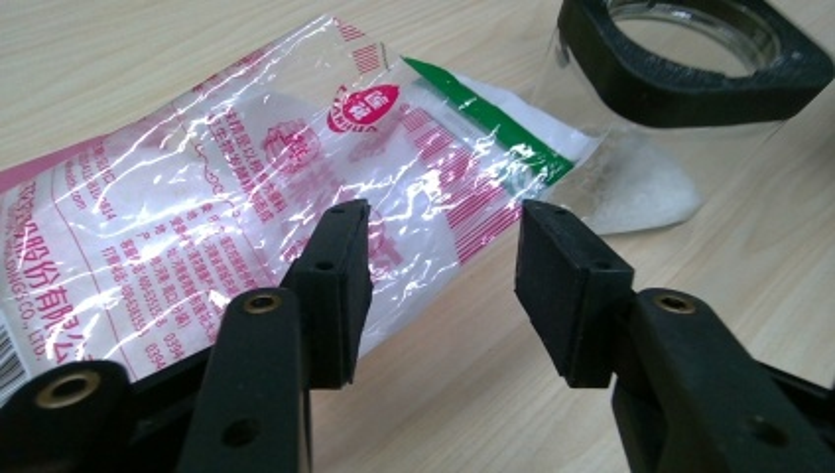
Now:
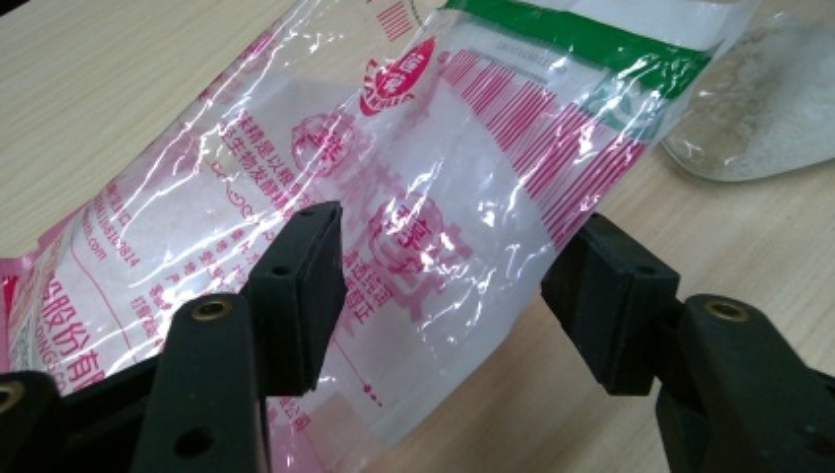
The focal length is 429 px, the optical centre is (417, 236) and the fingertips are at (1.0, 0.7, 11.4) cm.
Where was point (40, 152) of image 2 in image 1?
out of view
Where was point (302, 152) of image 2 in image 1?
[272, 149]
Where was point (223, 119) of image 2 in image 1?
[212, 111]
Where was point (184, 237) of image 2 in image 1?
[159, 202]
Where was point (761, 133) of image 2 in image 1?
[604, 204]
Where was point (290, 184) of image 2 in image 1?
[259, 173]
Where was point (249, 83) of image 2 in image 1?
[238, 87]
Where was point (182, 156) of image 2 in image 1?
[170, 135]
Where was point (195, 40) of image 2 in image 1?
[161, 23]
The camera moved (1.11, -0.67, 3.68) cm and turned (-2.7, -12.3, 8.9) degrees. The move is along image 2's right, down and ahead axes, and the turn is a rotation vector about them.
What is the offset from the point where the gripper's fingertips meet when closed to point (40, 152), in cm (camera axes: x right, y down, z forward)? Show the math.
Same point in image 1: out of view, so can't triangulate
Depth ≈ 23.0 cm
Right of the camera ≈ -20.4 cm
Down from the camera ≈ -4.6 cm
From the fingertips = (right, down, depth) − fingertips = (-20.4, -4.6, 23.0) − (1.0, 0.7, 11.4) = (-21.4, -5.3, 11.6) cm
Would closing now pinch that exact spot? no
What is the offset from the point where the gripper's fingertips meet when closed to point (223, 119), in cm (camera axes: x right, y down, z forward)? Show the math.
Same point in image 1: (212, 111)
Lens distortion: small
Without the rotation = (212, 111) rotated by (2.7, 12.3, -8.9) degrees = (297, 124)
Shift in x = 297 − 223 = 74 px
Pixels from centre = 297 − 417 = -120 px
Depth = (focal length × move right − pixels from centre × move ahead) / shift = (429 × 1.11 − (-120) × 3.68) / 74 = (476.19 − (-441.6)) / 74 = 917.79 / 74 = 12.4 cm
Right of the camera = (x − centre x) × depth / focal length = (223 − 417) × 12.4 / 429 = -5.6 cm
Down from the camera = (y − centre y) × depth / focal length = (119 − 236) × 12.4 / 429 = -3.4 cm
From the fingertips = (right, down, depth) − fingertips = (-5.6, -3.4, 12.4) − (1.0, 0.7, 11.4) = (-6.6, -4.1, 1.0) cm
Would closing now pinch that exact spot? no
